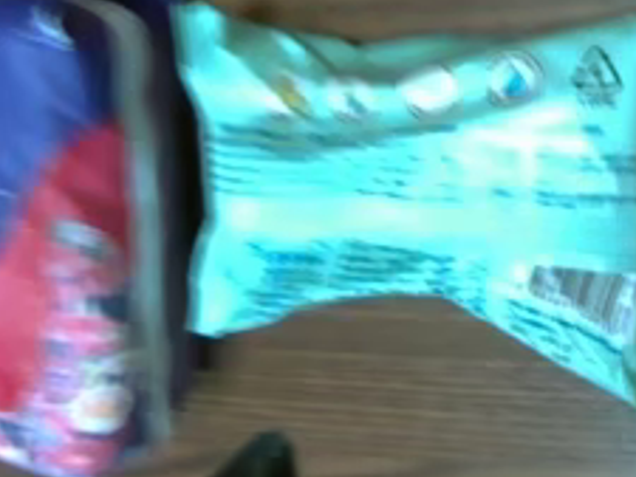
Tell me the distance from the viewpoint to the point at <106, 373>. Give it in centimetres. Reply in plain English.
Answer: In this image, the depth of the point at <106, 373> is roughly 23.4 cm.
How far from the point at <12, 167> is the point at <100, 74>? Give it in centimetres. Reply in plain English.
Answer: The vector from the point at <100, 74> to the point at <12, 167> has a length of 2.8 cm.
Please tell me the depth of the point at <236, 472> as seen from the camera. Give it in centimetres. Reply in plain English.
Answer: In this image, the depth of the point at <236, 472> is roughly 8.7 cm.
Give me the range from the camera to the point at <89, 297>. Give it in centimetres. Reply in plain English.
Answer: From the viewpoint of this photo, the point at <89, 297> is 22.6 cm away.
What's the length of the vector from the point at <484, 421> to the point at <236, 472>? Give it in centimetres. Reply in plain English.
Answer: Going straight from the point at <484, 421> to the point at <236, 472> covers 16.7 cm.
